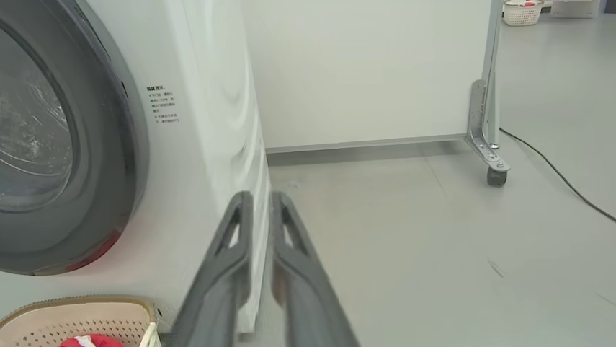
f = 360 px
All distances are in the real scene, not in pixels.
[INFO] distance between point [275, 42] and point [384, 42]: 29 centimetres
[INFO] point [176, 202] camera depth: 47 centimetres
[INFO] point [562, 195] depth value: 97 centimetres
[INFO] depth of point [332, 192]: 109 centimetres
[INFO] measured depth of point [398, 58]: 104 centimetres
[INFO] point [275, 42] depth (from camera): 101 centimetres
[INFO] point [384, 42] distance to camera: 102 centimetres
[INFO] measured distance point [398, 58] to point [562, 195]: 53 centimetres
